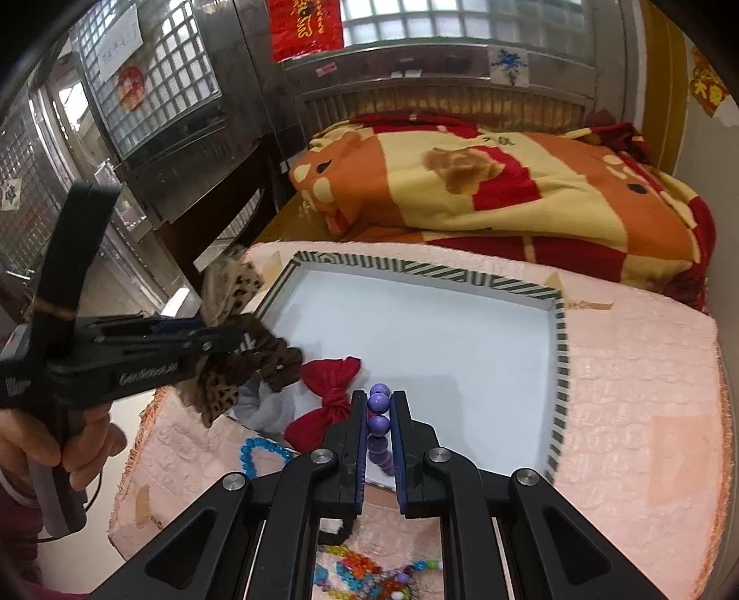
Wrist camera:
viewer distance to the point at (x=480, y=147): 332 mm
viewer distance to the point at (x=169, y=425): 277 mm
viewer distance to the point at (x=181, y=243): 388 mm
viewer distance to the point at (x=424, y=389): 259 mm
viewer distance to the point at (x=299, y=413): 264 mm
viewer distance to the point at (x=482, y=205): 297 mm
